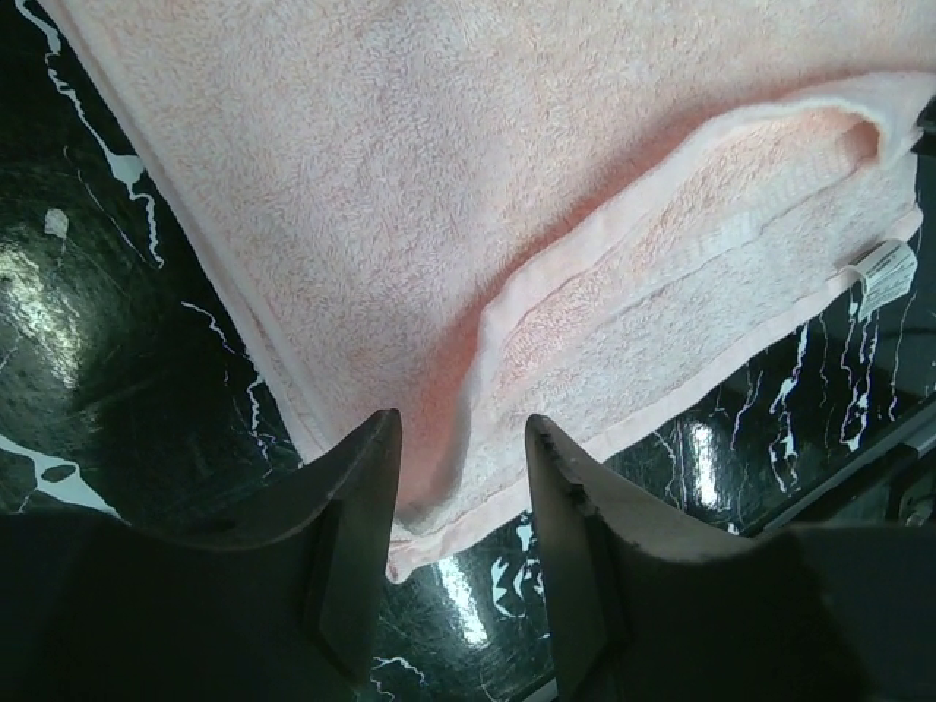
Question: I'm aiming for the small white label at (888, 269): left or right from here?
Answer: Right!

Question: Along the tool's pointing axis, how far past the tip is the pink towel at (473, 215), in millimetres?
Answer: That'd be 61 mm.

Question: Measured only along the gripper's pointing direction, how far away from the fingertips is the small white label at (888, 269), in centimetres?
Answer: The small white label at (888, 269) is 12.3 cm ahead.

